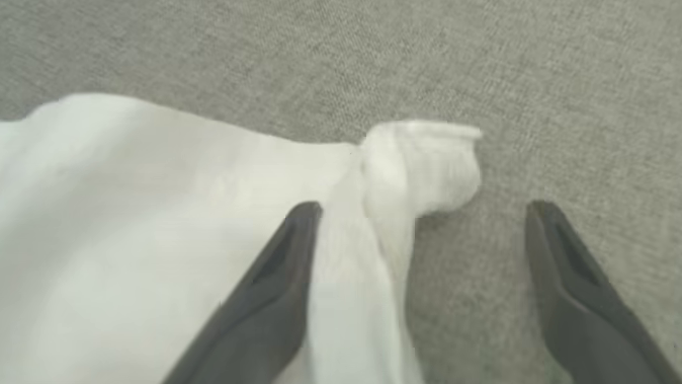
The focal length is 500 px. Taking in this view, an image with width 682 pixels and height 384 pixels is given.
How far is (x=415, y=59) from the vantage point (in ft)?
0.405

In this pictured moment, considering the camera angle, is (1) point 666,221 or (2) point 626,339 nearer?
(2) point 626,339

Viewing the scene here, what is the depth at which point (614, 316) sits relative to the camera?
0.231 feet

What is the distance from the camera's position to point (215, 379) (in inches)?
2.76

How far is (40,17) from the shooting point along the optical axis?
15.5 cm

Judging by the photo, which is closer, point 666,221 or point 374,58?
point 666,221

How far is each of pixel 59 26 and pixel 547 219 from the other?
0.143 meters

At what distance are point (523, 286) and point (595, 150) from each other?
36 millimetres

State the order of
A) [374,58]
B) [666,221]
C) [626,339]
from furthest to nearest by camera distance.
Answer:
1. [374,58]
2. [666,221]
3. [626,339]

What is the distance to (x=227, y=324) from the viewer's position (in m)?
0.078

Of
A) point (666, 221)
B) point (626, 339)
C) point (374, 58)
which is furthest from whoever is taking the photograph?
point (374, 58)

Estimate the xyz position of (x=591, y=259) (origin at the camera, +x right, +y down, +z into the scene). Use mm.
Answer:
(43, 12, 81)

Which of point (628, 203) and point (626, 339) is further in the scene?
point (628, 203)

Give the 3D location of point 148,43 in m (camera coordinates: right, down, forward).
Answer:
(-0.052, -0.041, 0.142)

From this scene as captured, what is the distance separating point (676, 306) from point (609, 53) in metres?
0.064

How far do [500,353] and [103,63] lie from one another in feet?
0.404

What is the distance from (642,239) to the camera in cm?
9.3

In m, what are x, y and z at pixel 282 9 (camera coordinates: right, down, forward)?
(-0.016, -0.051, 0.140)

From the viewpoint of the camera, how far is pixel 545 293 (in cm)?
8.2

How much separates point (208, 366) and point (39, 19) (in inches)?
5.16

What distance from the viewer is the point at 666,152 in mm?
100

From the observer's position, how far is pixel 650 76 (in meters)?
0.110
